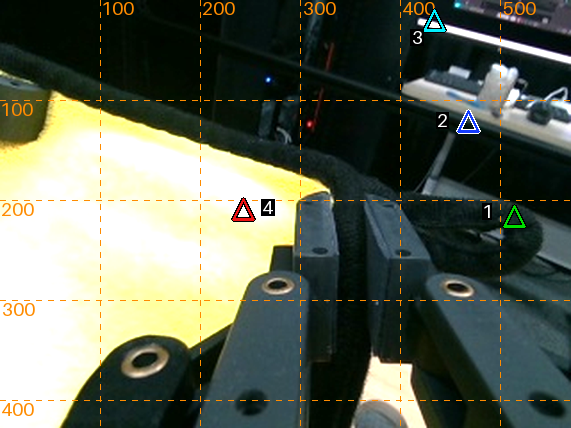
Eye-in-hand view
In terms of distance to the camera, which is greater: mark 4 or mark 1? Mark 4
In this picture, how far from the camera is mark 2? Approximately 84.3 centimeters
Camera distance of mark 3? Approximately 124.0 centimeters
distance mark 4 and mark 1 Approximately 7.3 centimeters
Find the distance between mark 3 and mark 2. Approximately 59.2 centimeters
